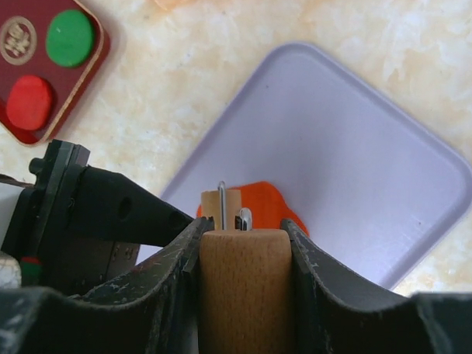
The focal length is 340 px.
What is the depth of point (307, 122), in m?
0.315
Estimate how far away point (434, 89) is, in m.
0.288
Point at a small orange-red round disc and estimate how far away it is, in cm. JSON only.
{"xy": [30, 95], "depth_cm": 38.3}
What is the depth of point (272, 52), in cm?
32.2
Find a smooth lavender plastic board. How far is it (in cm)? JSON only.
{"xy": [310, 133], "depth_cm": 31.4}
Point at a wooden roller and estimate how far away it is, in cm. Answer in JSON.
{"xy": [245, 290], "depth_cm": 9.8}
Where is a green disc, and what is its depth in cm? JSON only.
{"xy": [69, 36], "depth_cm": 36.8}
